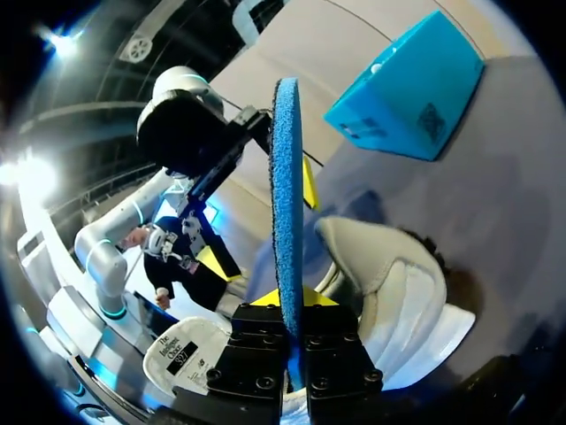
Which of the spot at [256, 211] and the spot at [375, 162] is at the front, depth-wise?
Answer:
the spot at [375, 162]
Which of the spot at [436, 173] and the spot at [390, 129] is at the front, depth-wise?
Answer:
the spot at [436, 173]
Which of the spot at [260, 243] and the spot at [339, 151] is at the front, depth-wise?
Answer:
the spot at [339, 151]
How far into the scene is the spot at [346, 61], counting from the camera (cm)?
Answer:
115.6 centimetres
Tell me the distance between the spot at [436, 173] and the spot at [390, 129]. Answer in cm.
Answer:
9.7 centimetres
